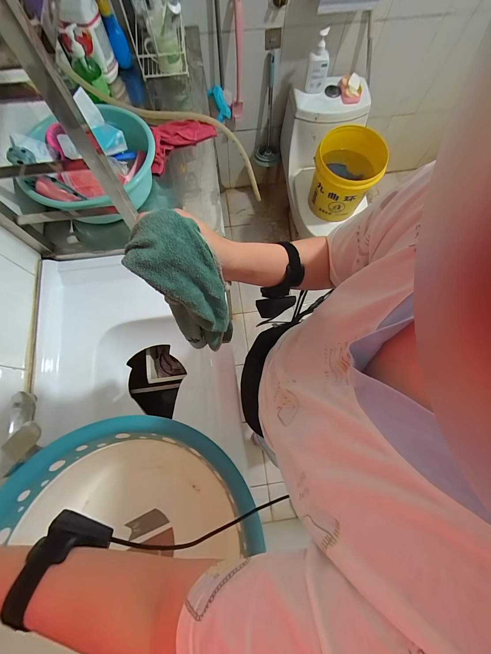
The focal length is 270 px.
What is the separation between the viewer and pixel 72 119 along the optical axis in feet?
1.428

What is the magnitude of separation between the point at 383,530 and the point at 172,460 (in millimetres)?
601

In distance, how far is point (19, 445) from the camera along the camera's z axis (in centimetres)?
47.4

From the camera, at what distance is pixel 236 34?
112.0 cm

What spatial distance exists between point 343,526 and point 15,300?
781 millimetres

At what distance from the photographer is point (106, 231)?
0.794 m

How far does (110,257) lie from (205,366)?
43.4cm

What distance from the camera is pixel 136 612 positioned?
0.759ft

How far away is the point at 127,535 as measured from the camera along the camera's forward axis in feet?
1.934

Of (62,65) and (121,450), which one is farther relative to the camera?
(62,65)

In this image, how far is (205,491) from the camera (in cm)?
64.1

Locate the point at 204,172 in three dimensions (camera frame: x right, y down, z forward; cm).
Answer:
(-12.9, -48.4, 84.1)

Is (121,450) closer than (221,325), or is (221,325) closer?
(221,325)

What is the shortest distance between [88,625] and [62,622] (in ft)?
0.075

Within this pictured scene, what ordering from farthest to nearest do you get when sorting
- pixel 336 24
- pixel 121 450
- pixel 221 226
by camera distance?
pixel 336 24
pixel 221 226
pixel 121 450

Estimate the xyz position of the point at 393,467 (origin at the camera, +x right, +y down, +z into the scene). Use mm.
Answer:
(104, 99, 189)

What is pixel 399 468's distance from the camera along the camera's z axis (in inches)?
7.30

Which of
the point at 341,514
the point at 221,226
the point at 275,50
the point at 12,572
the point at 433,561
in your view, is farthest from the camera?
the point at 275,50

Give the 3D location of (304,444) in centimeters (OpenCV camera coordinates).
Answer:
(6.4, 12.8, 29.2)

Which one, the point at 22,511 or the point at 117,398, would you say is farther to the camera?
the point at 117,398

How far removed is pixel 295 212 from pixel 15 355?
4.746 ft

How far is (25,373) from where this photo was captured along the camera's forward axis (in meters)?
0.629

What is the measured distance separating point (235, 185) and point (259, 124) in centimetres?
46.0
